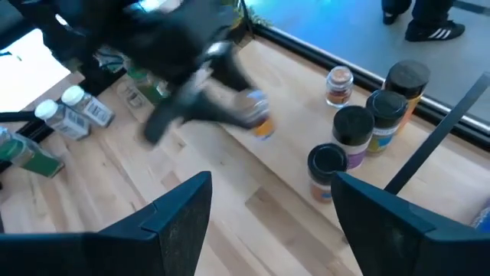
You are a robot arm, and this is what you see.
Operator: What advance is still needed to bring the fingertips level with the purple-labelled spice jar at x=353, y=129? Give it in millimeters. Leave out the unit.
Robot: 172
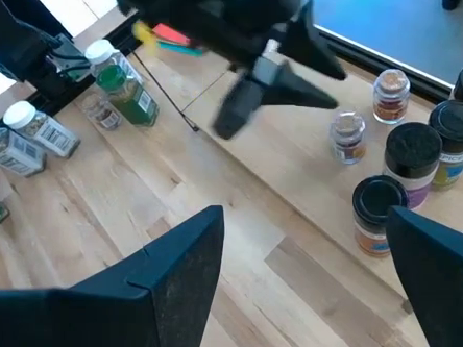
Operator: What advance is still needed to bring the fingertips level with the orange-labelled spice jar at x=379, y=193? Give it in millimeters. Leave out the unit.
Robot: 152
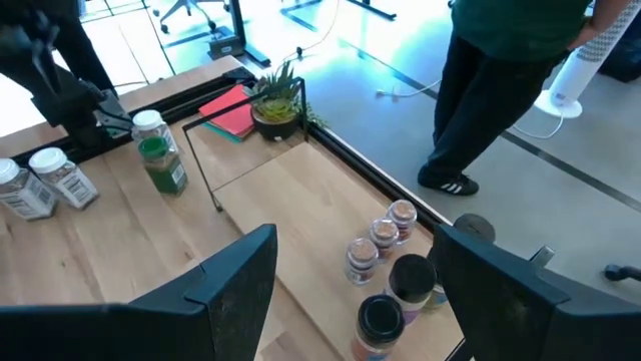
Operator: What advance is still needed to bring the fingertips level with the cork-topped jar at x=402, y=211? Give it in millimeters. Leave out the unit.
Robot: 301
